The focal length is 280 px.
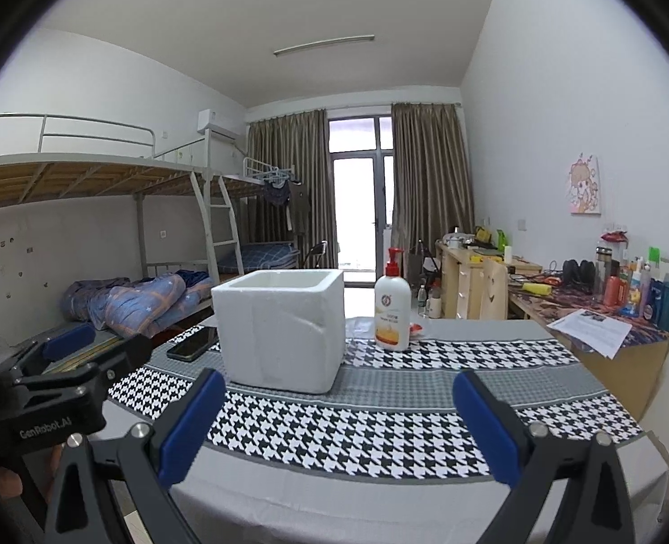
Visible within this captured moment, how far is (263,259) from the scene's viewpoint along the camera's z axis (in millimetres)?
3390

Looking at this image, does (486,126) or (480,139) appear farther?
(480,139)

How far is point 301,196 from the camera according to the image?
369.8 cm

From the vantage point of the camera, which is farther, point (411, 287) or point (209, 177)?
point (411, 287)

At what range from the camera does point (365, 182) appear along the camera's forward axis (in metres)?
3.870

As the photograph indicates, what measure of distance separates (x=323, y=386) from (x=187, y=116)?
3633 mm

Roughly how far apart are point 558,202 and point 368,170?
9.652 ft

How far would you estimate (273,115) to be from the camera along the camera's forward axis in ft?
12.490

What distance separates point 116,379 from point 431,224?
3764mm

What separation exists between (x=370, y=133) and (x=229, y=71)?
87.63 inches

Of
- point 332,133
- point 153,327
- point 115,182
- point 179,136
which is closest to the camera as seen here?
point 153,327

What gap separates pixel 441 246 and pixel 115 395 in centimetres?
307.2

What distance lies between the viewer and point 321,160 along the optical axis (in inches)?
148.94

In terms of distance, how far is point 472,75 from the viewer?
7.913 ft

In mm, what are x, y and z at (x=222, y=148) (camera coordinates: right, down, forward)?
(-1611, -1811, 3468)

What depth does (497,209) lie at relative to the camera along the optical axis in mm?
2396

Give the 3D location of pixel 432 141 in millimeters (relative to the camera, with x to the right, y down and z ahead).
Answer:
(1322, -1815, 3319)

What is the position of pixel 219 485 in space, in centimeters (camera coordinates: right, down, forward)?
(-12.0, 21.6, 20.1)

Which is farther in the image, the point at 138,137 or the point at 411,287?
the point at 411,287

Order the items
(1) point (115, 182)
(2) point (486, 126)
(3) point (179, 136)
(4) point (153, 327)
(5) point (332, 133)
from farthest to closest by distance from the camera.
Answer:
1. (5) point (332, 133)
2. (3) point (179, 136)
3. (2) point (486, 126)
4. (1) point (115, 182)
5. (4) point (153, 327)

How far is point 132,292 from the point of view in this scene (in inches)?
50.90

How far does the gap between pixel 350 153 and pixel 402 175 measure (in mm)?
866

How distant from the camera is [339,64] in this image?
2.816 meters
